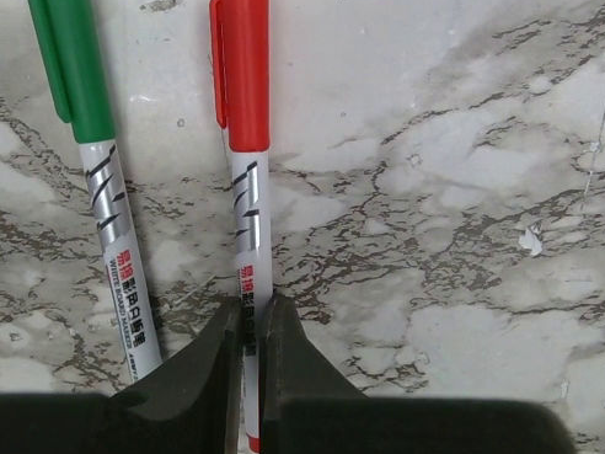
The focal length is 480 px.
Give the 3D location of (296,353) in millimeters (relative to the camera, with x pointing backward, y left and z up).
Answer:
(-96, 1, -25)

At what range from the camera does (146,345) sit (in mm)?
144

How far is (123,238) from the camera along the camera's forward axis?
134mm

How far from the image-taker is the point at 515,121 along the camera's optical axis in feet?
0.465

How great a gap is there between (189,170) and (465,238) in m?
0.086

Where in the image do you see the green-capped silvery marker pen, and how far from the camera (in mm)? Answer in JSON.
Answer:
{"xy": [107, 212], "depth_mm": 131}

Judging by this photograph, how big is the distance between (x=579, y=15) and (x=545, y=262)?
71 millimetres

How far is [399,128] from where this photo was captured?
14.0 centimetres

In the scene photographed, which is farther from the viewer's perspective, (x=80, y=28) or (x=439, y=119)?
(x=439, y=119)

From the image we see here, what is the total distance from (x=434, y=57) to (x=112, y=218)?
100 millimetres

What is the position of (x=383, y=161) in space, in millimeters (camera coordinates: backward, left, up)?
(-143, -23, 19)

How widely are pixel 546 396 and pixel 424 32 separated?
0.418 feet

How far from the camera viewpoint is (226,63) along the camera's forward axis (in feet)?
0.405

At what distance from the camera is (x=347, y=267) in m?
0.151

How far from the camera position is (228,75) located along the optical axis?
12.4cm

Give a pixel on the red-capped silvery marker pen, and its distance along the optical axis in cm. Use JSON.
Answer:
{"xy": [250, 212], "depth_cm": 13.5}

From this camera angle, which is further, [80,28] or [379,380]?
[379,380]

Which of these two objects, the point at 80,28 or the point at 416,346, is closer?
the point at 80,28

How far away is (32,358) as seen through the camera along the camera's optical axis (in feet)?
0.502
